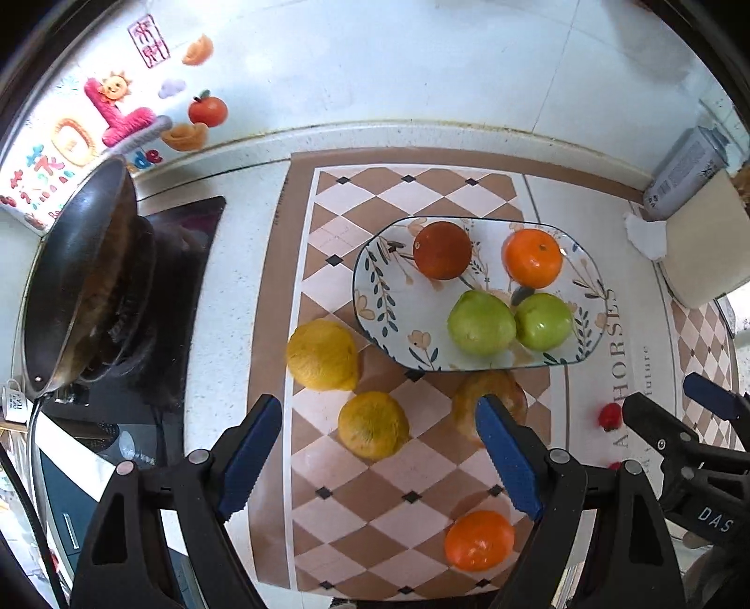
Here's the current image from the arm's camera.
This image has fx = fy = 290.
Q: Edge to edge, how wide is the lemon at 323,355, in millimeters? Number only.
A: 60
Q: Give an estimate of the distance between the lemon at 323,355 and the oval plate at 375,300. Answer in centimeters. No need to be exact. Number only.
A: 8
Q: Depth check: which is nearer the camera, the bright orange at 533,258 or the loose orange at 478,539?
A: loose orange
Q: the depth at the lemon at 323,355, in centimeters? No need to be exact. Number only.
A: 22
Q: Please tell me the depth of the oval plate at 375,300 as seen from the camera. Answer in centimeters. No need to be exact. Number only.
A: 28
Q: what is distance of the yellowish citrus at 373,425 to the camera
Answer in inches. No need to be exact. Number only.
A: 8
